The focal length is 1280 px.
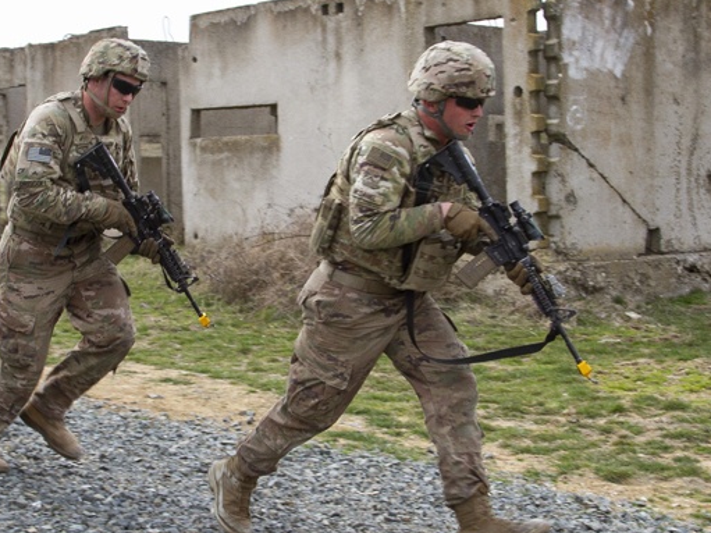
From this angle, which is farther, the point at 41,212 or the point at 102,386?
the point at 102,386

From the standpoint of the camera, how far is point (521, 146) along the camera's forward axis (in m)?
11.2

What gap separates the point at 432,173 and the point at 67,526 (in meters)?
1.87

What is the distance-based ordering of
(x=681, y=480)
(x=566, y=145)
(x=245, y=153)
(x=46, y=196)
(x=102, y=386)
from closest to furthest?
(x=46, y=196) < (x=681, y=480) < (x=102, y=386) < (x=566, y=145) < (x=245, y=153)

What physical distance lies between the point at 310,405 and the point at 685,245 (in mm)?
8506

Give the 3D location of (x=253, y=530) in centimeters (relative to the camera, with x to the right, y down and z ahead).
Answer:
(-38, 100, 480)

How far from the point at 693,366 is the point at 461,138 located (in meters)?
4.99

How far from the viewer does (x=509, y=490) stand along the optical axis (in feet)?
18.4

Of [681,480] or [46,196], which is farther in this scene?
[681,480]

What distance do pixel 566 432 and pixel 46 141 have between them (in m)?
3.40

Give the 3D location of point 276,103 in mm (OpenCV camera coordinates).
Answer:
(-862, -1770, 13831)

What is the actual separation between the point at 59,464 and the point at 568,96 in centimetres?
673

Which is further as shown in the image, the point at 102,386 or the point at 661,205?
the point at 661,205

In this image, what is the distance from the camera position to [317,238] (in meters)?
4.65

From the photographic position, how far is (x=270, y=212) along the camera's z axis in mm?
13904

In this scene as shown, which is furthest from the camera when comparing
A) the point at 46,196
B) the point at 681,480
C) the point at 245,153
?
the point at 245,153

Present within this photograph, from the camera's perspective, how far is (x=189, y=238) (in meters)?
15.2

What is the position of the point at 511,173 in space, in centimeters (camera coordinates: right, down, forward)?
(137, -82, 1134)

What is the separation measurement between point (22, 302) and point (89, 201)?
0.55 meters

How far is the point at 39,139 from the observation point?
17.0 feet

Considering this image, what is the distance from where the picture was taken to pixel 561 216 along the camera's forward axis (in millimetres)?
11233

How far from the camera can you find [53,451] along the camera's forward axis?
5.90 metres

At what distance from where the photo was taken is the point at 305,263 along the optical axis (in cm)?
1131
